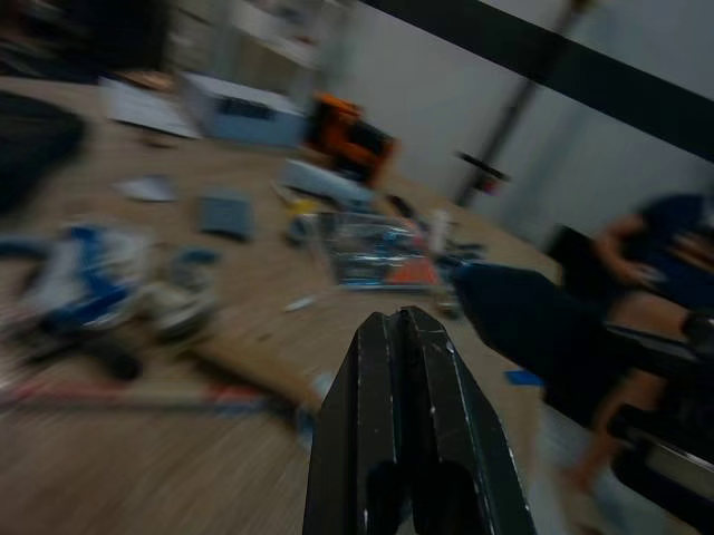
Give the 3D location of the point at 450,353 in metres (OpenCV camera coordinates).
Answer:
(0.016, 0.016, 0.083)

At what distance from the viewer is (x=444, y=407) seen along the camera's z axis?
2.80 inches

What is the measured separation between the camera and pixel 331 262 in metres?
0.45

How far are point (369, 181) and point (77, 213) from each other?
457 mm

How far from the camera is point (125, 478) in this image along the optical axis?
0.708 feet

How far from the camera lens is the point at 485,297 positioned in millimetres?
167

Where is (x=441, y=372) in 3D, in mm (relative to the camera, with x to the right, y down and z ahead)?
(14, 18, 78)

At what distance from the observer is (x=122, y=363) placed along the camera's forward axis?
0.26m

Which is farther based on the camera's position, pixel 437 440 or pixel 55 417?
pixel 55 417

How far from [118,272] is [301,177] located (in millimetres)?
329

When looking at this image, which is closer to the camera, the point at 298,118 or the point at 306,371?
the point at 306,371

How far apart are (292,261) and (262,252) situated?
0.098 feet

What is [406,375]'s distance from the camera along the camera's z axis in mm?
84

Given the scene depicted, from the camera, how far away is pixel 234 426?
0.26 meters

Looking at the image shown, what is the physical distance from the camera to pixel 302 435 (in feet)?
0.91

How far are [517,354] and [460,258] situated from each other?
0.40 metres

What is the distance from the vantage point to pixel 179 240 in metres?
0.39

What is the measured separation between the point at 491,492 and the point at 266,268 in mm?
363

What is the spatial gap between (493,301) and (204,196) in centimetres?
34.3

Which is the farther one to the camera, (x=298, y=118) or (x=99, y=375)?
(x=298, y=118)

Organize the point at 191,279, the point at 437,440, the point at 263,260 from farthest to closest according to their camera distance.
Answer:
the point at 263,260 > the point at 191,279 > the point at 437,440

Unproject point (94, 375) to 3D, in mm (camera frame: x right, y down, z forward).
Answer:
(-149, 61, 249)

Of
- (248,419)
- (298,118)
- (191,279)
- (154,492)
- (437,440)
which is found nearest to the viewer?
(437,440)
